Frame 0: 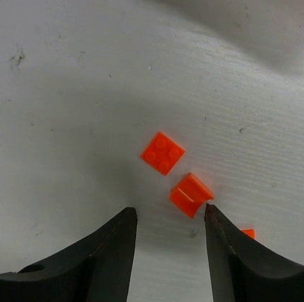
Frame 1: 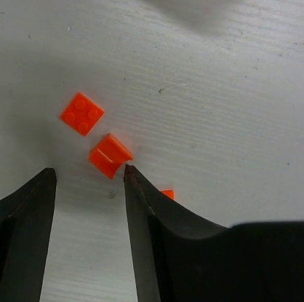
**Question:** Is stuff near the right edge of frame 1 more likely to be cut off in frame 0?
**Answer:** yes

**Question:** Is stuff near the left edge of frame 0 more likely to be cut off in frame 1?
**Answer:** yes

